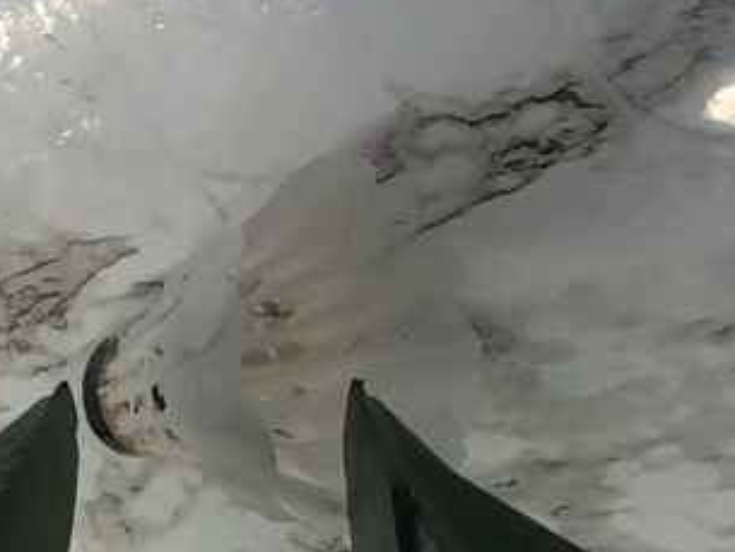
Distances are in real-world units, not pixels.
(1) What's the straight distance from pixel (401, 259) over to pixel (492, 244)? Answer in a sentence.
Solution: Pixel (492, 244) lies at a distance from pixel (401, 259) of about 1.8 cm.
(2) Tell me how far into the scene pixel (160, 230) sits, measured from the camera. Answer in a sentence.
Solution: In camera coordinates, pixel (160, 230) has a depth of 19.5 cm.
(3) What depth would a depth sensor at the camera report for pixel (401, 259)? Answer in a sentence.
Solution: Pixel (401, 259) lies at roughly 18.6 cm from the camera.
